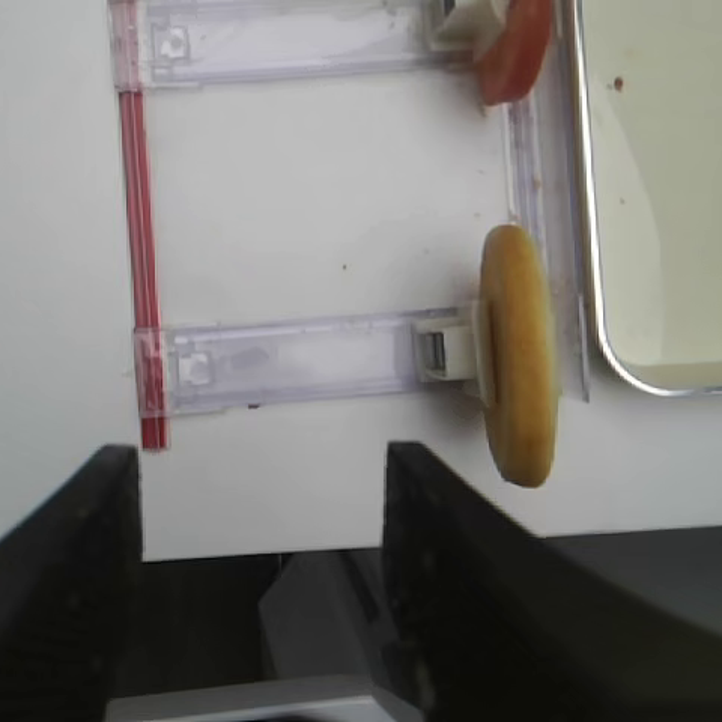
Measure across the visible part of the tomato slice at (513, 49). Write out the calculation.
Real size: about 1.9 cm
Opposite edges: (496, 39), (541, 65)
Size in pixels = sqrt((541 - 496)^2 + (65 - 39)^2) = 52 px
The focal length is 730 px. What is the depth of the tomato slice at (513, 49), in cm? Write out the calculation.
Depth = focal length * real size / size in pixels = 730 * 1.9 / 52 = 26.7 cm
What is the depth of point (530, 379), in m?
0.228
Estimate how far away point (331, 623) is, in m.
0.344
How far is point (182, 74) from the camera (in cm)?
31.9
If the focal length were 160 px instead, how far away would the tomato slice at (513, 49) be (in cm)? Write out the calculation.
Depth = focal length * real size / size in pixels = 160 * 1.9 / 52 = 5.8 cm
